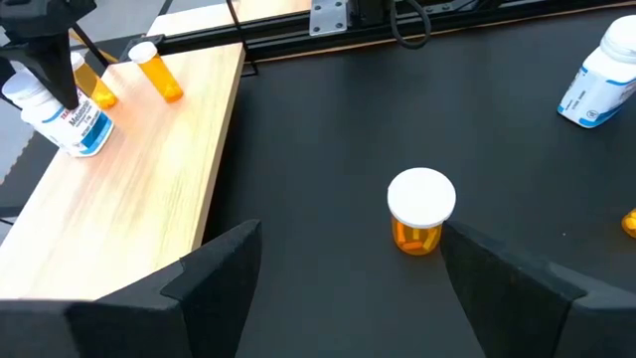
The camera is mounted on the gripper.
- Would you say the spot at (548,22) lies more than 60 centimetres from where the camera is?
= No.
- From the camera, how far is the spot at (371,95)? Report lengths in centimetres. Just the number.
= 37.0
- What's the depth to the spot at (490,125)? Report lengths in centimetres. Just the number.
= 31.8
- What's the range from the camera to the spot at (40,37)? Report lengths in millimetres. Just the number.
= 252
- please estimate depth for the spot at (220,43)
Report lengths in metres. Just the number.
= 0.480
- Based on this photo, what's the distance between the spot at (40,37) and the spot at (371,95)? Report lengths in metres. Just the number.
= 0.303
